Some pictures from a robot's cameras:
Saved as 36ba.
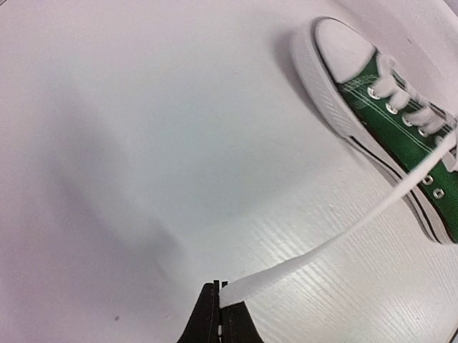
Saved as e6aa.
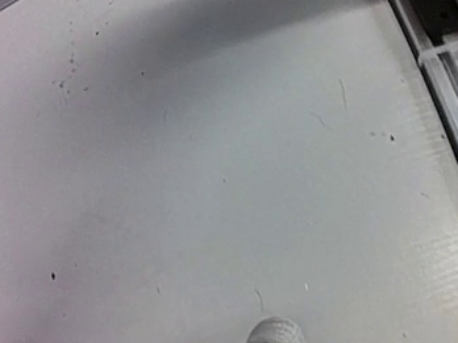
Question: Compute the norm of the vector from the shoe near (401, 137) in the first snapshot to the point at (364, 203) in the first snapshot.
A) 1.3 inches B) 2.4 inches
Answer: B) 2.4 inches

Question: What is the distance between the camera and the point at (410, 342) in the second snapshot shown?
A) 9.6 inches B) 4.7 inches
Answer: A) 9.6 inches

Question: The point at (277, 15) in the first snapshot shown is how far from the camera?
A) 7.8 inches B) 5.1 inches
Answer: A) 7.8 inches

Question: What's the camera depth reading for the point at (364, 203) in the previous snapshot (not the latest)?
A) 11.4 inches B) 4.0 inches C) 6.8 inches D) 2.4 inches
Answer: C) 6.8 inches

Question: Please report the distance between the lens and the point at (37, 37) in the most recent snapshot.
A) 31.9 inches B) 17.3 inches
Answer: B) 17.3 inches

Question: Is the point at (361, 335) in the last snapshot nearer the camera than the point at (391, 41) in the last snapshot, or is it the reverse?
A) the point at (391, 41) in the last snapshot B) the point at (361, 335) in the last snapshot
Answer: B) the point at (361, 335) in the last snapshot

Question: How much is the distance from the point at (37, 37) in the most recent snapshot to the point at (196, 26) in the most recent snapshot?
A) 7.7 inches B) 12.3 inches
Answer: A) 7.7 inches

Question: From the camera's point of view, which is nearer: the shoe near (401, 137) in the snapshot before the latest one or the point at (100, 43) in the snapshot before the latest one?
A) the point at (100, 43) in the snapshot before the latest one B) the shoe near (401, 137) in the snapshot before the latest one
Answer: B) the shoe near (401, 137) in the snapshot before the latest one

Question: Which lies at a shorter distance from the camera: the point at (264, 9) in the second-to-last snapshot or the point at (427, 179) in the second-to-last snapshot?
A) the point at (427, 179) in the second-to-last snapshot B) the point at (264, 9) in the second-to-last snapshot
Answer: A) the point at (427, 179) in the second-to-last snapshot

